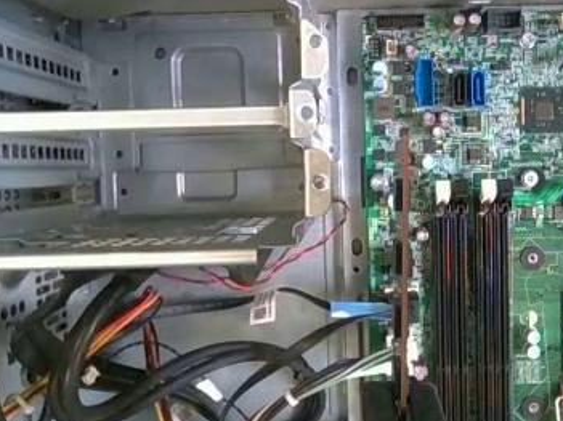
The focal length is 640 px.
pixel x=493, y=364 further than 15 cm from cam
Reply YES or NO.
YES.
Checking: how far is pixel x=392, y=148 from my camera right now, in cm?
30
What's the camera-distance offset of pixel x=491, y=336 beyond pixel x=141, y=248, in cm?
10
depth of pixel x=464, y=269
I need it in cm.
29
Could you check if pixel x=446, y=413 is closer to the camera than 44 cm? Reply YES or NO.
YES.
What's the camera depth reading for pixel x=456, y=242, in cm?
29
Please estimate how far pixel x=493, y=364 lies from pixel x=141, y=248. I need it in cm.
19
